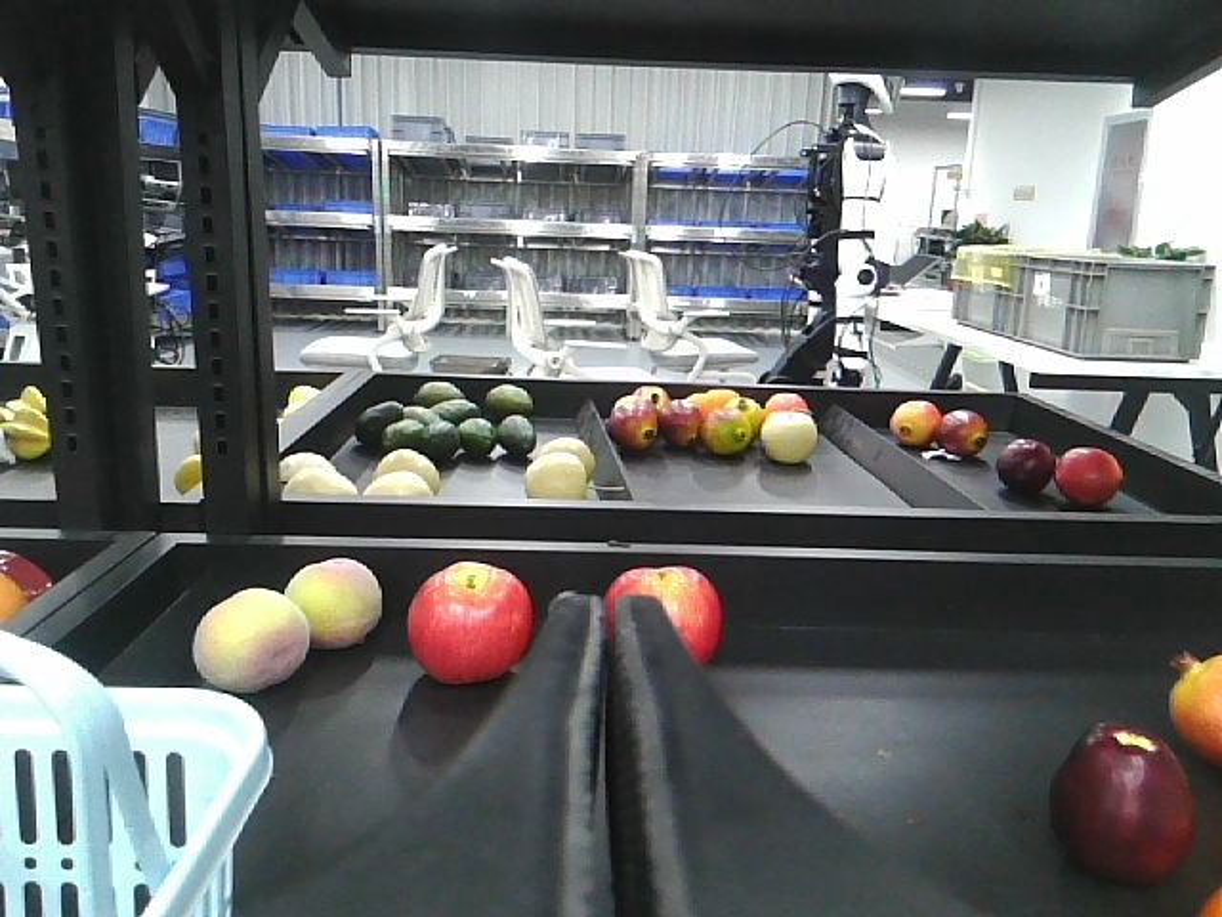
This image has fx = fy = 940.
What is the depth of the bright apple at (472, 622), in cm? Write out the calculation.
Physical size: about 9.7 cm
Edges: (407, 622), (533, 622)
Size in pixels = 533 - 407 = 126 px
Distance from the camera = focal length * physical size / size in pixels = 940 * 9.7 / 126 = 72.4 cm
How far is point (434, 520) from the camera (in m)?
0.941
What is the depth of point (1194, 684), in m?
0.668
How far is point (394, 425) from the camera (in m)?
1.342
